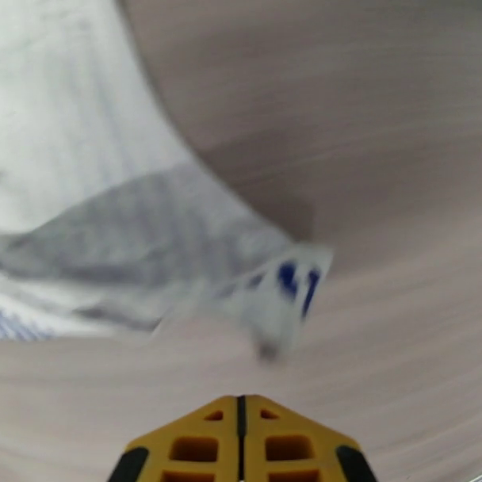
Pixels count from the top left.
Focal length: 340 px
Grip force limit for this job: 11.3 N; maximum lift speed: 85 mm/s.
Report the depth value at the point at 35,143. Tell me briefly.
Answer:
About 100mm.
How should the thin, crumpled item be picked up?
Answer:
Pinch it gently by a loose edge and lift slowly so it doesn't tear.
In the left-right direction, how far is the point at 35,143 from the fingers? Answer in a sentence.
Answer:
That's 81mm to the left.
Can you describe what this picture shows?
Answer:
A blurry white and grey crumpled sheet-like item with dark blue markings lies over a pale brownish surface, with a yellow and black gripper at the bottom edge.
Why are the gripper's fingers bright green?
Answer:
They aren't green; the gripper's fingers are yellow with black parts.
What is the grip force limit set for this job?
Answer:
The grip force limit is 11.3 N.
